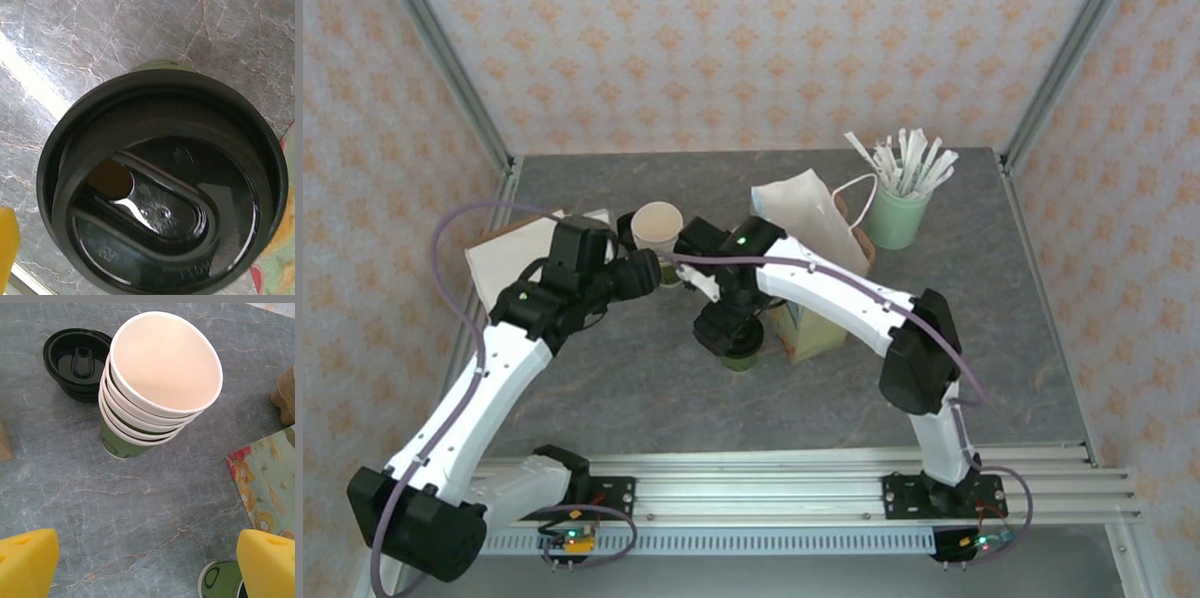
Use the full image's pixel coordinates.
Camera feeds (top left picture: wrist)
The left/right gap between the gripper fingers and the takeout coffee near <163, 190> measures 0.3 centimeters to the left.
